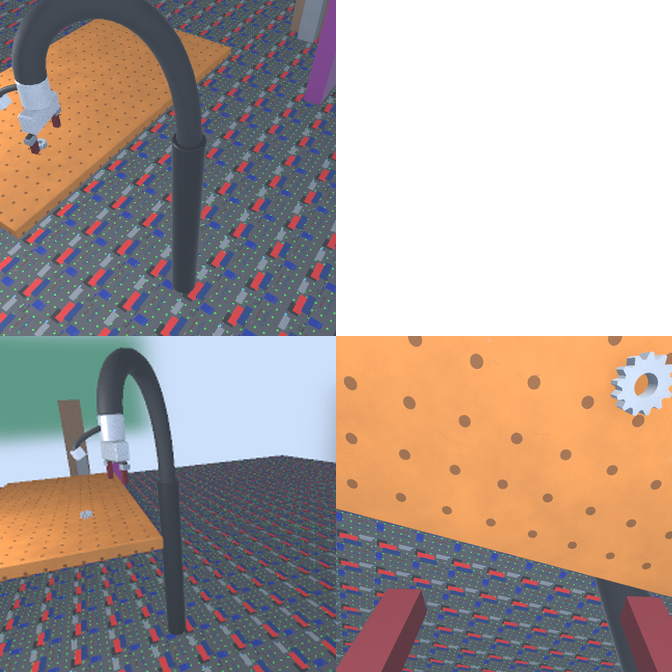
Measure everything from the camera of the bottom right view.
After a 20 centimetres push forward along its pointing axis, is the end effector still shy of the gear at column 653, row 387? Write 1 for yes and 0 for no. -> 0
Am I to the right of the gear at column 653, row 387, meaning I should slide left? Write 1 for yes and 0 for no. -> 0
